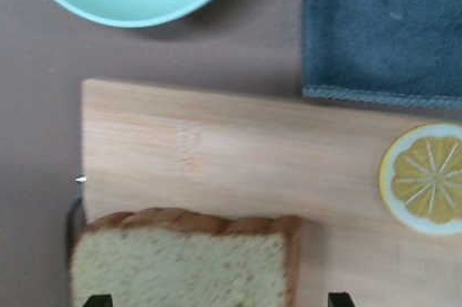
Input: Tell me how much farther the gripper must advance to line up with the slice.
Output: 9 cm
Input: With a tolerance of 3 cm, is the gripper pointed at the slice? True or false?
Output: False
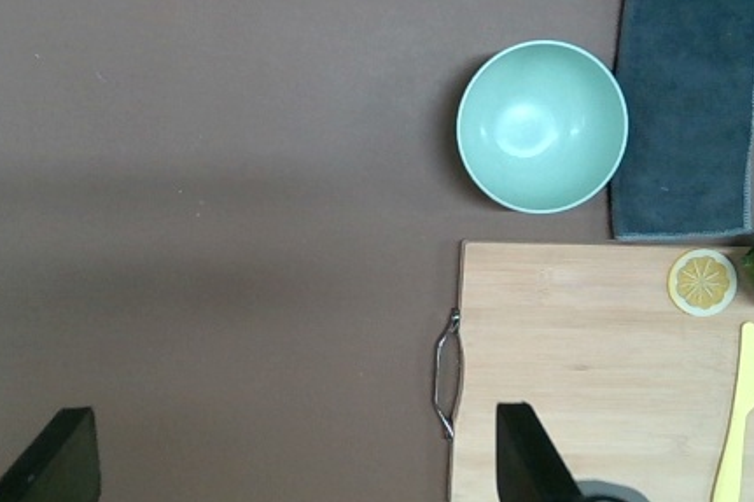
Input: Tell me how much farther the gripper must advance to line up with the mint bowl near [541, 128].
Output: 40 cm
